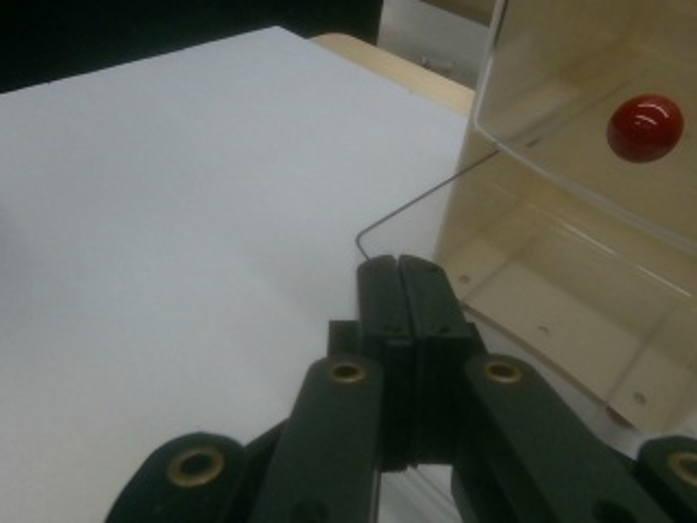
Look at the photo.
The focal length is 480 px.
(1) Depth reading at the spot at pixel (66, 277) in cm?
Solution: 25.2
(2) How far into the scene is the spot at pixel (576, 171), counting from the camera in cm?
Solution: 17.1
(3) Figure out whether the spot at pixel (639, 107) or the spot at pixel (345, 391) is nearer the camera.
Solution: spot at pixel (345, 391)
(4) is the spot at pixel (580, 162) nearer to camera compared to the spot at pixel (384, 290)
(Y/N)
Solution: N.
